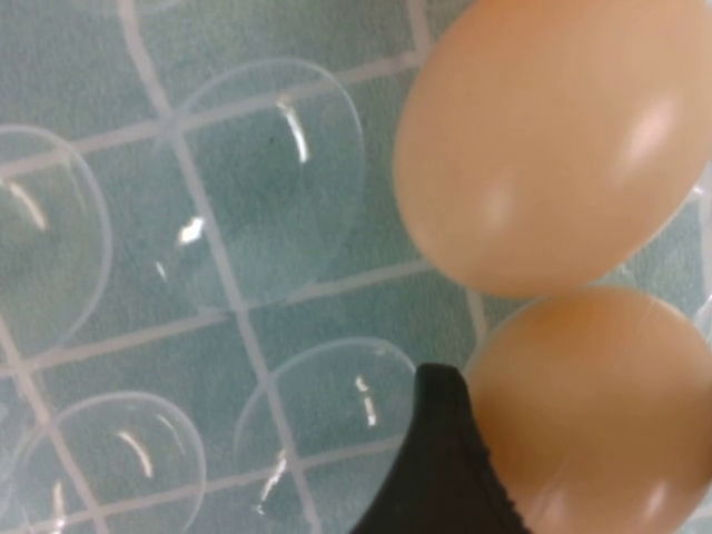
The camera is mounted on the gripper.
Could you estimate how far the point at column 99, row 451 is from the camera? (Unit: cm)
approximately 15.4 centimetres

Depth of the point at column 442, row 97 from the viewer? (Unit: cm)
approximately 9.7 centimetres

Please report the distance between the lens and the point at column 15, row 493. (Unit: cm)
approximately 15.7 centimetres

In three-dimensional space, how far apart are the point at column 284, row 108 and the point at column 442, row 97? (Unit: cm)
approximately 4.0 centimetres

